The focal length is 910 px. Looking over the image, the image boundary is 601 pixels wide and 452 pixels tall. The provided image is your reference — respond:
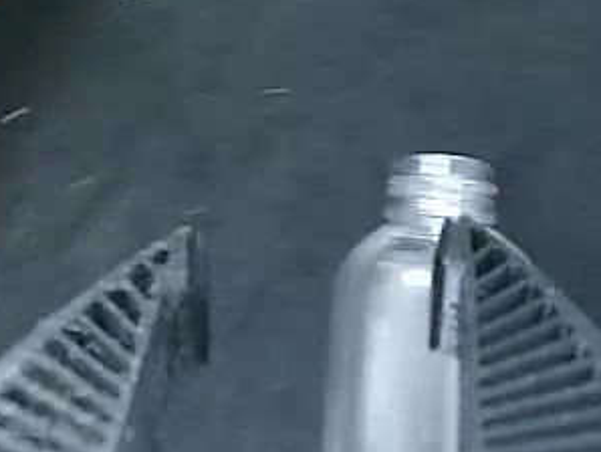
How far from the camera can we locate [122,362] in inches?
4.16

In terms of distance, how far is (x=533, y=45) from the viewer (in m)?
0.239

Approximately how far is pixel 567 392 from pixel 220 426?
0.128 metres

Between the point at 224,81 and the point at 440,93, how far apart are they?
5.7 cm

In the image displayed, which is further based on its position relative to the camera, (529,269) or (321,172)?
(321,172)

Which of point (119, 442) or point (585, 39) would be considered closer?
point (119, 442)

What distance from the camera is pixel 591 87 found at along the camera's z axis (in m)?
0.235

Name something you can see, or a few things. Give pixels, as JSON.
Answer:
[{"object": "clear open-necked bottle", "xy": [400, 335]}]

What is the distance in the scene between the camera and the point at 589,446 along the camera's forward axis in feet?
0.313

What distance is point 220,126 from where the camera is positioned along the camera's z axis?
0.236m

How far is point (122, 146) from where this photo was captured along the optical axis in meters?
0.236

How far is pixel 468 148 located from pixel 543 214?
2.5 centimetres

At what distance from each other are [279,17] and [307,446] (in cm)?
11.1

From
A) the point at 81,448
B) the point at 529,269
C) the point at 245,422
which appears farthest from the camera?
the point at 245,422

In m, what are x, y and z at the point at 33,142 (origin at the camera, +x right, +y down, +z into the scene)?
(-0.070, -0.022, 0.237)

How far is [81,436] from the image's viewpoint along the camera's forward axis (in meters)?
0.096

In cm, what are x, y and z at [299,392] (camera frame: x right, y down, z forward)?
(0.0, 3.9, 21.8)

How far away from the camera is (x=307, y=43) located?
0.242 metres
